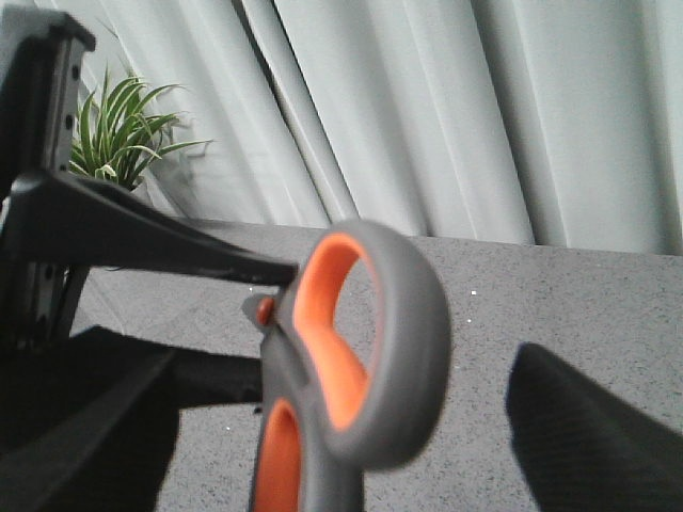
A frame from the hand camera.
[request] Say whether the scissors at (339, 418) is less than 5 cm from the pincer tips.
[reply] yes
